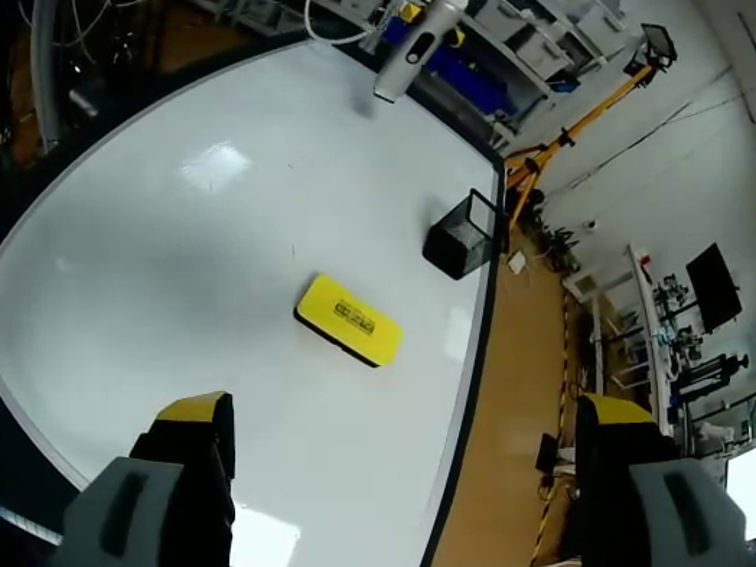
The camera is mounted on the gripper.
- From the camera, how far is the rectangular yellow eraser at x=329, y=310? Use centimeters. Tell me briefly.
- Roughly 28.5 cm from the viewpoint.
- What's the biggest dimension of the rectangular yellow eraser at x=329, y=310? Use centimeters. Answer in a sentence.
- It comes to about 10.9 cm.
